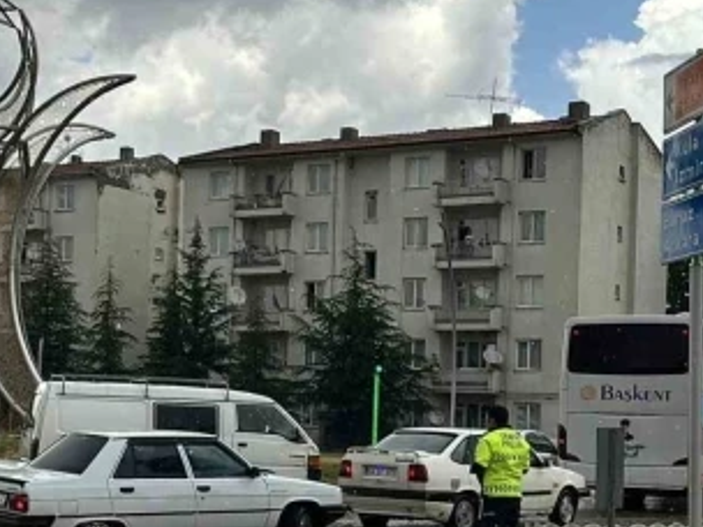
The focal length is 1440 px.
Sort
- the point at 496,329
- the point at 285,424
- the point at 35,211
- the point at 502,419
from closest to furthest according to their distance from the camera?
the point at 502,419 < the point at 285,424 < the point at 496,329 < the point at 35,211

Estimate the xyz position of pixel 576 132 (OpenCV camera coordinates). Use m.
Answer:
(9.56, -5.52, 61.72)

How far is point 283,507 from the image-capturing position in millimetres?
17545

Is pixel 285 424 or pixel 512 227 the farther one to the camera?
pixel 512 227

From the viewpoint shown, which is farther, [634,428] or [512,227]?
[512,227]

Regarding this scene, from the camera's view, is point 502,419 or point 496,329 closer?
point 502,419

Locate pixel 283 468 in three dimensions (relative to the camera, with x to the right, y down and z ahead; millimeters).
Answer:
(-1088, 3263, 22897)

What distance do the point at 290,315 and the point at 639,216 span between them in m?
17.1

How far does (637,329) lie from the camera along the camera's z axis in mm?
25803

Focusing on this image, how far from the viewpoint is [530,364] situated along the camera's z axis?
204 ft

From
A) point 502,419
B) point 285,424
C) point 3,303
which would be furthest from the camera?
point 3,303

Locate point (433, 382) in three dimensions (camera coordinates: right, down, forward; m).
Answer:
(3.66, 5.31, 64.19)

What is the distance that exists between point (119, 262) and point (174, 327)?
1076 centimetres

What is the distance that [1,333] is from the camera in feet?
143

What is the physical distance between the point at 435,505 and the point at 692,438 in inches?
231

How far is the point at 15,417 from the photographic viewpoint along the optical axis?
4247 centimetres

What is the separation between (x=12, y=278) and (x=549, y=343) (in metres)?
25.9

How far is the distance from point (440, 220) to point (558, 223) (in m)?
5.10

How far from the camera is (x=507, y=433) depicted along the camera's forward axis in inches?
569

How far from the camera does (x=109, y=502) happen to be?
16023mm

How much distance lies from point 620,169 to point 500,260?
7.68 metres

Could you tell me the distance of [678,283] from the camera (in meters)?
74.2

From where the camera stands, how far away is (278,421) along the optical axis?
23.4 meters
